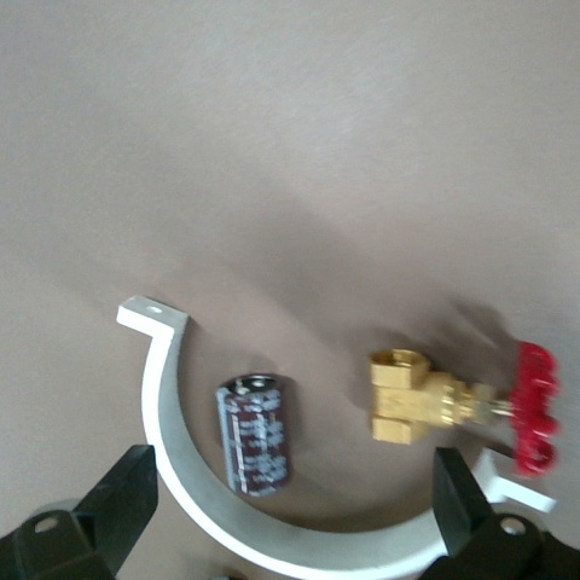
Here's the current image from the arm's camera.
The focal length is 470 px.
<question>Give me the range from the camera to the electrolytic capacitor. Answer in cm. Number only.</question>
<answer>20.0</answer>
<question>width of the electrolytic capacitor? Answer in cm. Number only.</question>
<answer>2.8</answer>
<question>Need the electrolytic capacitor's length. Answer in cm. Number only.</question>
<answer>5.2</answer>
